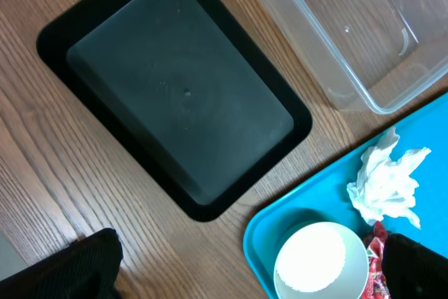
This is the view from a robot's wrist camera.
Compared with the fingertips, the black tray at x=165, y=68 sits off to the side by 4 inches to the left.
The forward offset of the black tray from the gripper's fingertips along the tool axis is 11 inches.
